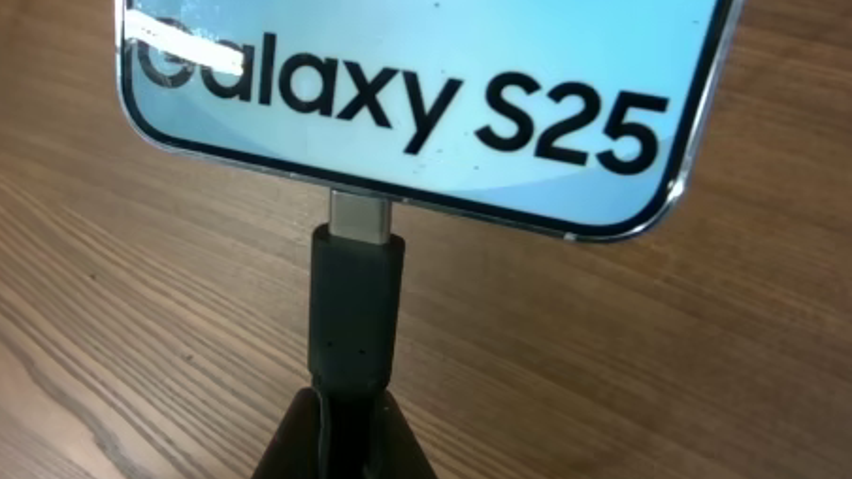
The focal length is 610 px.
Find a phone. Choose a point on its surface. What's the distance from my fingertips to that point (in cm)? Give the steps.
Where the fingertips would meet: pixel (345, 417), depth ≈ 9.5 cm
Phone: pixel (425, 27), depth ≈ 6.6 cm
Forward = object depth - fingertip depth = 6.6 - 9.5 = -2.9 cm
Right of the fingertips ≈ 0.9 cm
Down from the fingertips ≈ -5.3 cm
Straight-line distance = sqrt(forward^2 + right^2 + down^2) = sqrt((-2.9)^2 + 0.9^2 + (-5.3)^2) = 6.1 cm
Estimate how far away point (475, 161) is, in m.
0.067
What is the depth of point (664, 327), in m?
0.329
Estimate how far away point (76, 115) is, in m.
0.507
